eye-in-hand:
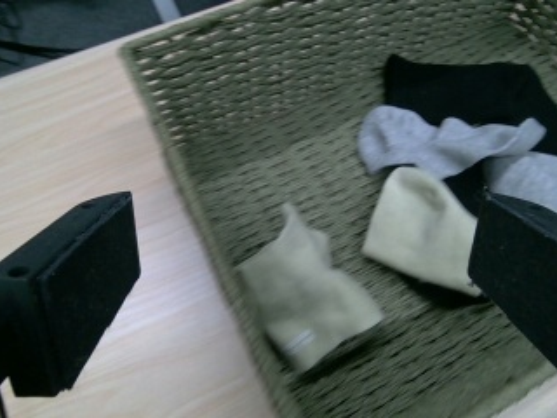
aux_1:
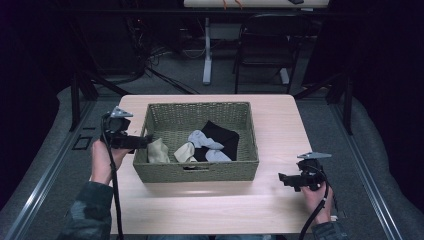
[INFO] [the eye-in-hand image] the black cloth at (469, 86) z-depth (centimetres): 35.0
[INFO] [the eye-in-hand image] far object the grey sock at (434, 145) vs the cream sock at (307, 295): grey sock
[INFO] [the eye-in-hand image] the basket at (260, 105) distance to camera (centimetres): 33.1
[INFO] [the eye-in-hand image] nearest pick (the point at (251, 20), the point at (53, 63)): point at (251, 20)
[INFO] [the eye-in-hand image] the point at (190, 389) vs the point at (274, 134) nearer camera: point at (190, 389)
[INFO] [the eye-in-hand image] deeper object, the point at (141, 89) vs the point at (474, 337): point at (474, 337)
